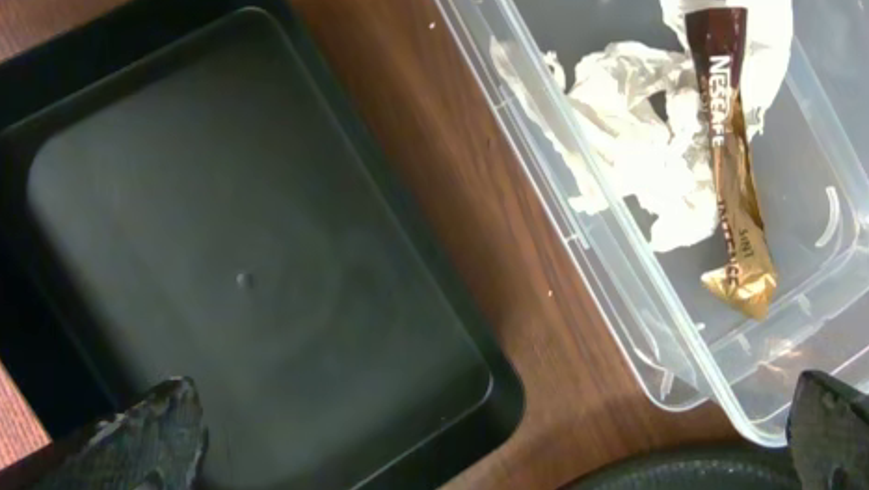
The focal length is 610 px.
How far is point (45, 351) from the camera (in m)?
0.285
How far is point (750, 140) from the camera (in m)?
0.367
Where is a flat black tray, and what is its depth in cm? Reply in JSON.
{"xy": [224, 246], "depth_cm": 31.3}
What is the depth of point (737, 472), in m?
0.354
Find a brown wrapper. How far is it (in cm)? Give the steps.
Position in the image: (722, 136)
Endpoints: (709, 7), (743, 313)
Size in pixels = √((743 − 709)² + (313 − 7)²) = 308 px
Actual size ≈ 17.2 cm
Distance from the camera = focal length × actual size ÷ size in pixels = 610 × 17.2 ÷ 308 = 34.1 cm
